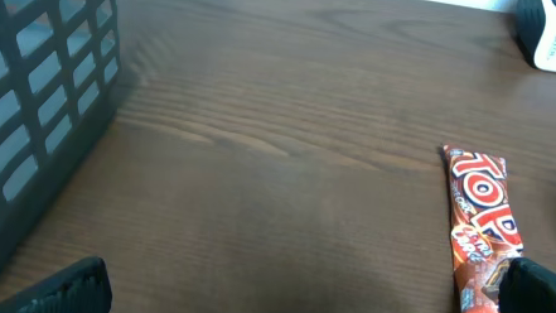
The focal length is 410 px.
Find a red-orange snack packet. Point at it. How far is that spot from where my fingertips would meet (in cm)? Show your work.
Where the fingertips would meet: at (297, 280), depth ~ 9.5 cm
Red-orange snack packet: at (484, 237), depth ~ 26.8 cm
Ahead = object depth - fingertip depth = 26.8 - 9.5 = 17.3 cm
Right of the fingertips ~ 12.1 cm
Down from the fingertips ~ 3.3 cm
Total distance = sqrt(ahead**2 + right**2 + down**2) = sqrt(17.3**2 + 12.1**2 + 3.3**2) = 21.4 cm
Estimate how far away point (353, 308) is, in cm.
23.8
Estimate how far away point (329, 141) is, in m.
0.340
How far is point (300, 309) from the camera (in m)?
0.234
